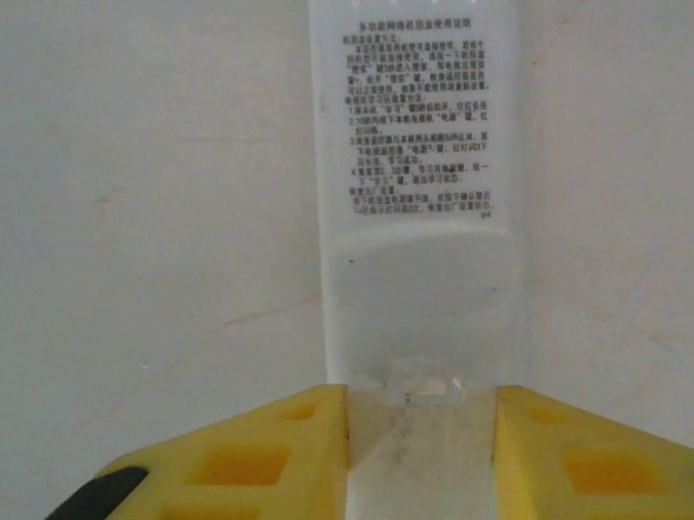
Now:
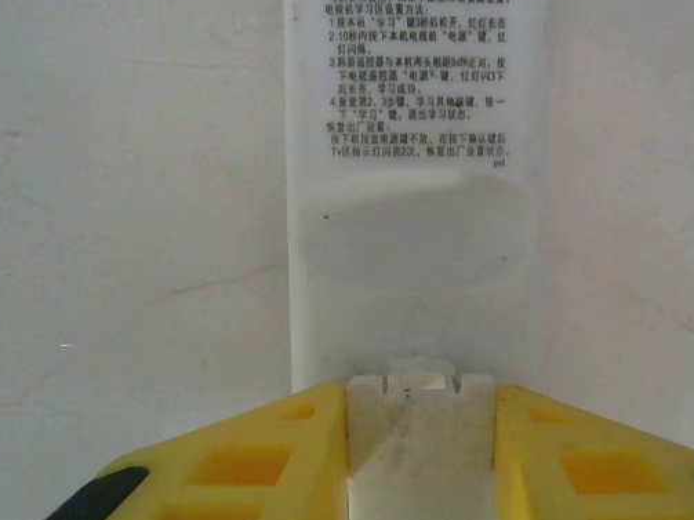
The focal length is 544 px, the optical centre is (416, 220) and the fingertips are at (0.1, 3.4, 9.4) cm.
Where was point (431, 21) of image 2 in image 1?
[427, 106]
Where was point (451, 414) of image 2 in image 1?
[451, 416]
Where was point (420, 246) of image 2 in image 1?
[425, 281]
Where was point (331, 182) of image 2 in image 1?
[354, 234]
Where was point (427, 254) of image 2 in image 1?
[431, 288]
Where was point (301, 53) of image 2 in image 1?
[328, 135]
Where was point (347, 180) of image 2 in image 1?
[366, 232]
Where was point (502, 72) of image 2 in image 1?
[486, 143]
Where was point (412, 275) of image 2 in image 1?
[420, 304]
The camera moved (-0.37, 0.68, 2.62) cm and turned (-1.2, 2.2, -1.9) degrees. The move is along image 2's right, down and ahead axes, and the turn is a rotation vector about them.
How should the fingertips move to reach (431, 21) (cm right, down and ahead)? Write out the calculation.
Match in image 1: (427, 106)
Lens distortion: small
Without the rotation = (427, 106) rotated by (1.2, -2.2, 1.9) degrees = (410, 94)
Parallax in y = 94 - 21 = 73 px
Pixels from centre = 94 - 220 = -126 px
Depth = (focal length × move down - pixels from centre × move ahead) / parallax = (544 × 0.68 - (-126) × 2.62) / 73 = (369.92 - (-330.12)) / 73 = 700.04 / 73 = 9.6 cm
Right of the camera = (x - centre x) × depth / focal length = (431 - 416) × 9.6 / 544 = 0.3 cm
Down from the camera = (y - centre y) × depth / focal length = (21 - 220) × 9.6 / 544 = -3.5 cm
From the fingertips = (right, down, depth) - fingertips = (0.3, -3.5, 9.6) - (0.1, 3.4, 9.4) = (0.2, -6.9, 0.2) cm
If I closed now, would that point be between the fingertips? no
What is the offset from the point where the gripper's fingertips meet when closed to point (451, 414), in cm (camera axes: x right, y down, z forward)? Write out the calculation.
Match in image 1: (451, 416)
Lens distortion: small
Without the rotation = (451, 416) rotated by (1.2, -2.2, 1.9) degrees = (424, 404)
Parallax in x = 424 - 451 = -27 px
Pixels from centre = 424 - 416 = 8 px
Depth = (focal length × move right - pixels from centre × move ahead) / parallax = (544 × (-0.37) - 8 × 2.62) / (-27) = (-201.28 - 20.96) / (-27) = -222.24 / (-27) = 8.2 cm
Right of the camera = (x - centre x) × depth / focal length = (451 - 416) × 8.2 / 544 = 0.5 cm
Down from the camera = (y - centre y) × depth / focal length = (414 - 220) × 8.2 / 544 = 2.9 cm
From the fingertips = (right, down, depth) - fingertips = (0.5, 2.9, 8.2) - (0.1, 3.4, 9.4) = (0.4, -0.5, -1.2) cm
If I closed now, would that point be between the fingertips? yes
